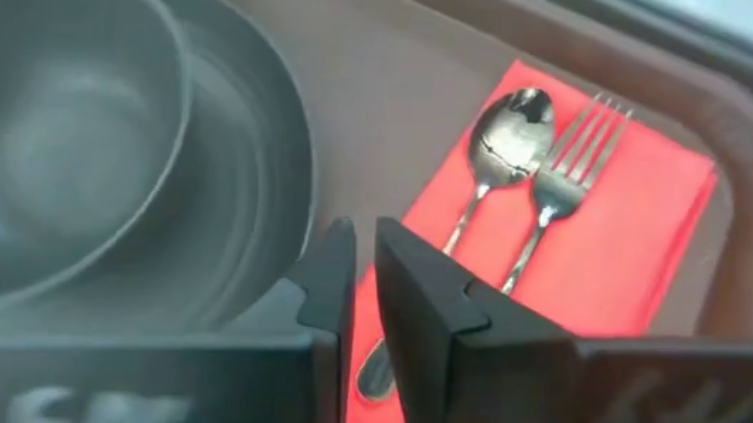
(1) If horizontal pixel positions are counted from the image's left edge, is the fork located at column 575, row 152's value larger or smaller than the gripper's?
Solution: larger
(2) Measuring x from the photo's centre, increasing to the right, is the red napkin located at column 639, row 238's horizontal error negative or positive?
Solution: positive
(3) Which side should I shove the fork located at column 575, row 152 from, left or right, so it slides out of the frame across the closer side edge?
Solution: left
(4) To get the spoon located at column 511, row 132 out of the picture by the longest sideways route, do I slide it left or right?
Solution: left
